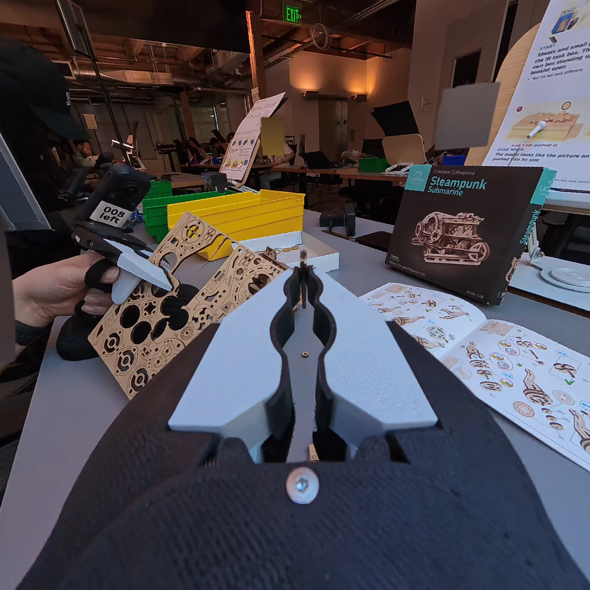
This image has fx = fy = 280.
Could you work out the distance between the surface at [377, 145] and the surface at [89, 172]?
Roughly 3.147 m

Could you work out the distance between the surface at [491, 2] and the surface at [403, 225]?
Roughly 5.141 m

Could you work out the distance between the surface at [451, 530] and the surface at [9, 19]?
Roughly 5.785 m

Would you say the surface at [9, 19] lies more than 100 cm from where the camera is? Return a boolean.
True

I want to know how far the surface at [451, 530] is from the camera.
Roughly 0.044 m

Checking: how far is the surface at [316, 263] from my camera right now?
Roughly 0.503 m

